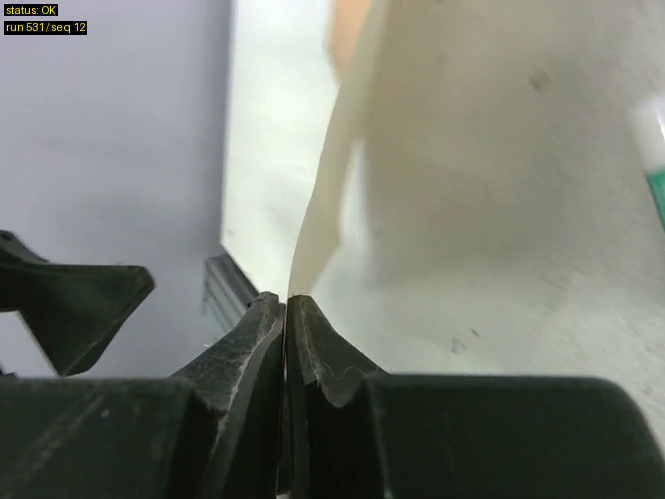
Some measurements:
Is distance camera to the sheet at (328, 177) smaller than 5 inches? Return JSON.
{"value": false}
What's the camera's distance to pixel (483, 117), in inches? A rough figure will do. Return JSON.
{"value_in": 8}
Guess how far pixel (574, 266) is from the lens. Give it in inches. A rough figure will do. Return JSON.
{"value_in": 7}
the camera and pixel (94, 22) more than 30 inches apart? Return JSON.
{"value": false}
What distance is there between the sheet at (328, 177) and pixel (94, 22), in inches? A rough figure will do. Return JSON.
{"value_in": 12}
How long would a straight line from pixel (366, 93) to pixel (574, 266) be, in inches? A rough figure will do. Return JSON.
{"value_in": 6}
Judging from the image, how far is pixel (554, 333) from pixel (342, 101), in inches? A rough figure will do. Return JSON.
{"value_in": 8}
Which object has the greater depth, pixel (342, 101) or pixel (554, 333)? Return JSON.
{"value": "pixel (342, 101)"}
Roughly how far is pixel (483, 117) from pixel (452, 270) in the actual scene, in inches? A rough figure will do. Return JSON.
{"value_in": 3}
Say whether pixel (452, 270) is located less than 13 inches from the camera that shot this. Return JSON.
{"value": true}
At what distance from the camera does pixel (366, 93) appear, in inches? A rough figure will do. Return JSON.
{"value_in": 11}
